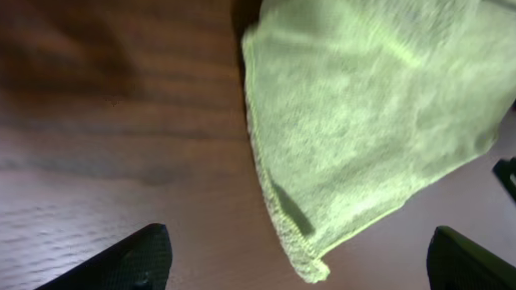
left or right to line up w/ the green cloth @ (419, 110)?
right
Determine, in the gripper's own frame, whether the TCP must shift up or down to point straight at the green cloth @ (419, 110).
down
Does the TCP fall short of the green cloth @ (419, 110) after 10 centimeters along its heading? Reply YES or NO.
YES
